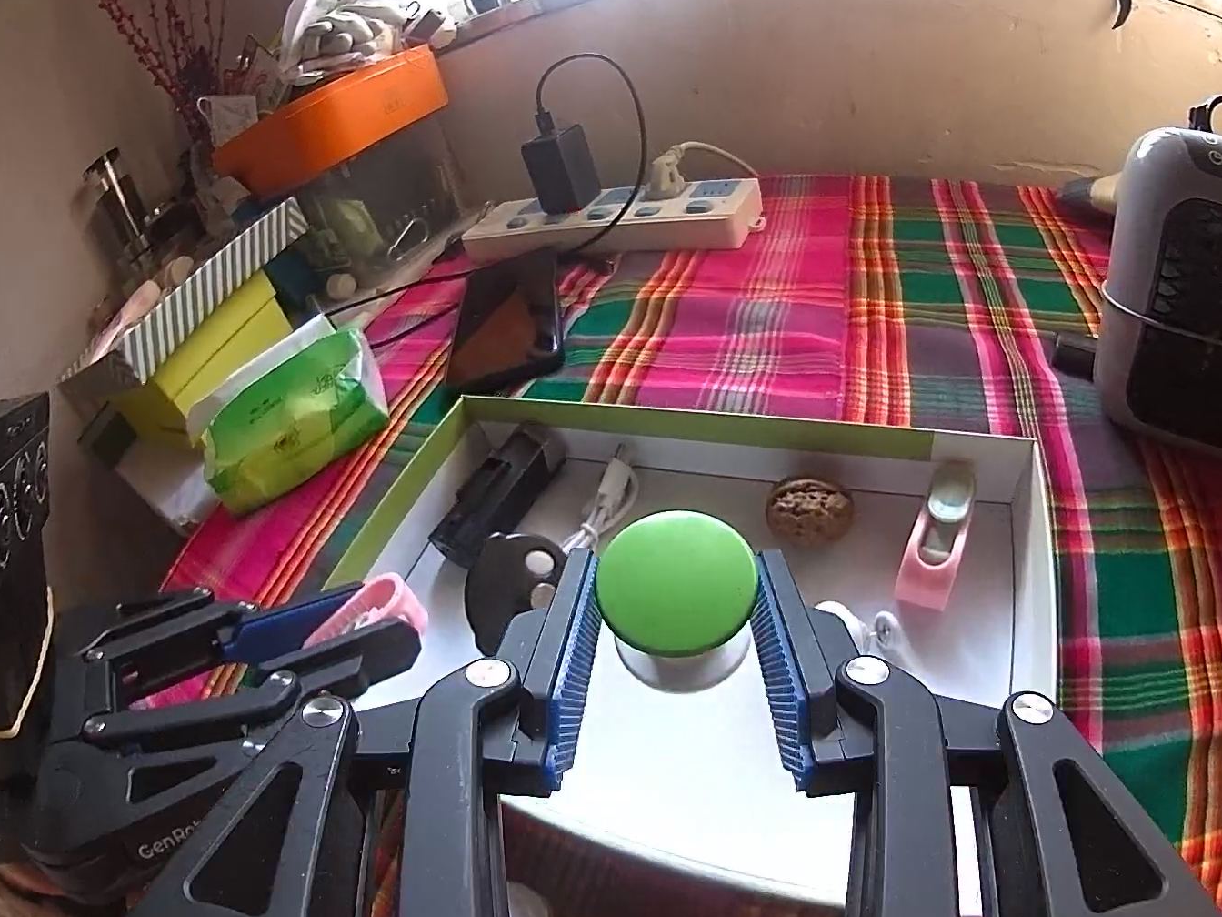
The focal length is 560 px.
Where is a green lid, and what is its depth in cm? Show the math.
Pixel: (676, 579)
Edges: (595, 573), (754, 593)
Apparent span = sqrt((754 - 595)^2 + (593 - 573)^2) = 160 px
Real span: about 3.2 cm
Depth = focal length * real span / apparent span = 560 * 3.2 / 160 = 11.2 cm
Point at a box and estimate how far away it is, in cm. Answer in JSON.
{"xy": [681, 781], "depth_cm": 14.2}
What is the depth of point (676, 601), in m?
0.106
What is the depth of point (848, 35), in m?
0.373
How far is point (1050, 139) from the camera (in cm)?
35.9
